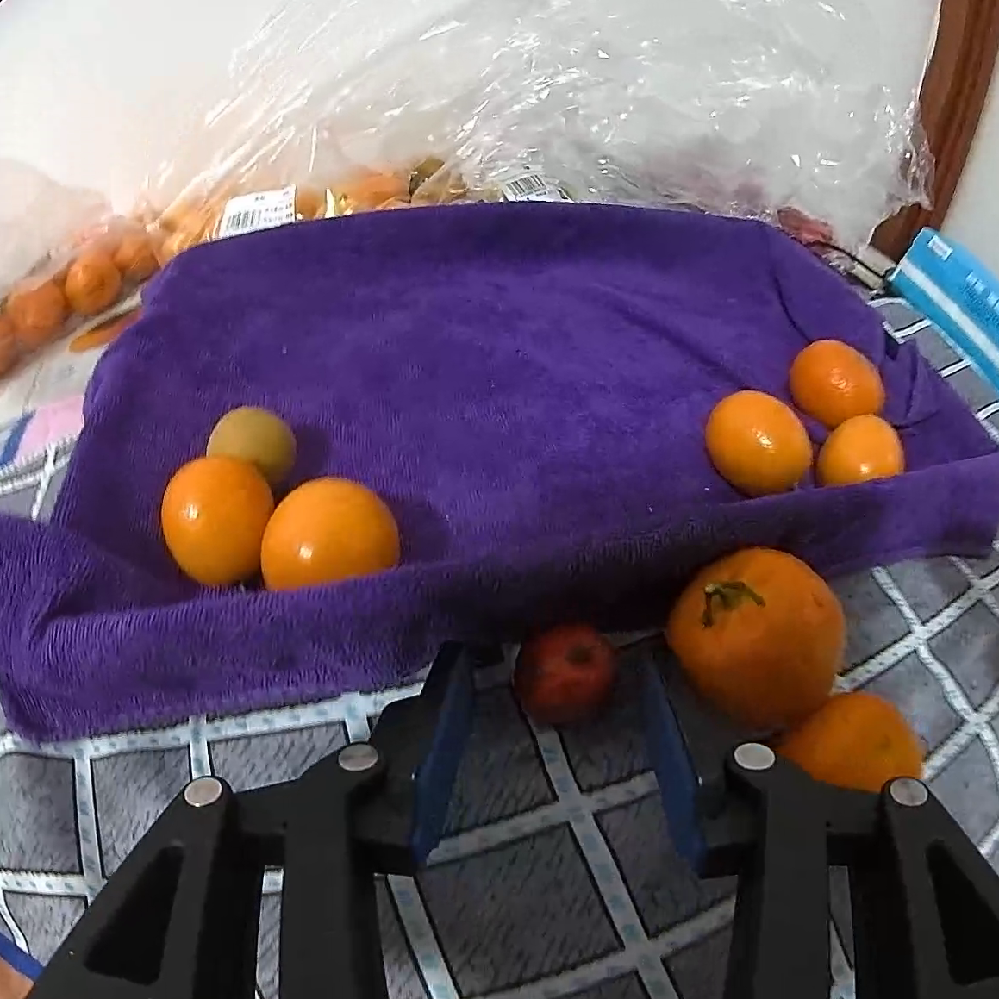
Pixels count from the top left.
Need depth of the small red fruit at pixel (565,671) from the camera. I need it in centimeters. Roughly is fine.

11cm

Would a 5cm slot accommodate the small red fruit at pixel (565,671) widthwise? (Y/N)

Y

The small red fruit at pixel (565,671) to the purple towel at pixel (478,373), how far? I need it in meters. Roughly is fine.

0.12m

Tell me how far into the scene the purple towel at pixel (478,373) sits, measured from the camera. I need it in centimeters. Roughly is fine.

19cm

